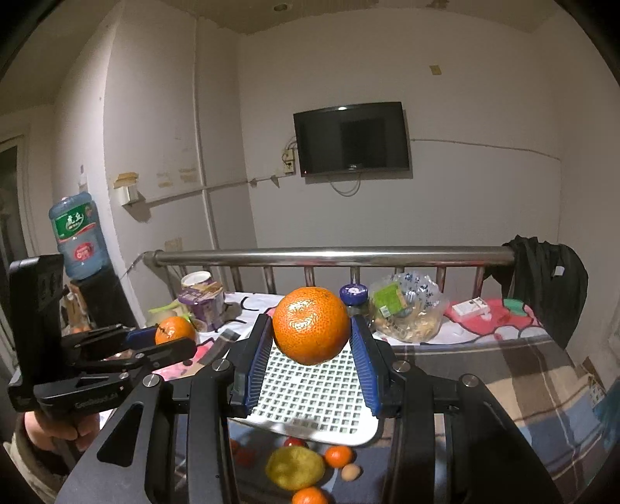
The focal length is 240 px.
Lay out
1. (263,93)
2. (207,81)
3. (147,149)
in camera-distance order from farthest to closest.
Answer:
(263,93) → (207,81) → (147,149)

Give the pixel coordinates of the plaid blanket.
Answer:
[504, 372]

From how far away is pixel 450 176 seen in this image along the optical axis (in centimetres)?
136.7

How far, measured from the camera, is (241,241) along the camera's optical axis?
182.0 centimetres

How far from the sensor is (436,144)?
1322mm

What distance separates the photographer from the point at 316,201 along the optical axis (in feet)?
5.73

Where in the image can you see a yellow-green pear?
(295, 467)

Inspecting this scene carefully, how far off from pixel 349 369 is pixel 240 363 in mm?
411

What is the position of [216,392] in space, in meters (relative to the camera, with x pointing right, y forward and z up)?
(-0.028, 0.061, -0.041)

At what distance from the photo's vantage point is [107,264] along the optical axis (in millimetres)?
867

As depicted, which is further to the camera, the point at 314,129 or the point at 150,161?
the point at 314,129

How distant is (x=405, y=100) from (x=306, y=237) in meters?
1.29

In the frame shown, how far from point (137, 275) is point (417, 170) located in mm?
1786

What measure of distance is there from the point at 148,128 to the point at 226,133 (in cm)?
71.5

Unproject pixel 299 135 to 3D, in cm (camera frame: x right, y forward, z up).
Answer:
(-5.8, 151.4, 86.6)

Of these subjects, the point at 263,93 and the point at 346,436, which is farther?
the point at 263,93

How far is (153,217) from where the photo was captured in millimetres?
1021

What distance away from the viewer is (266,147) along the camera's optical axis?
1695 millimetres

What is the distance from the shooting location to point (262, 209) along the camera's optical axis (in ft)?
6.25
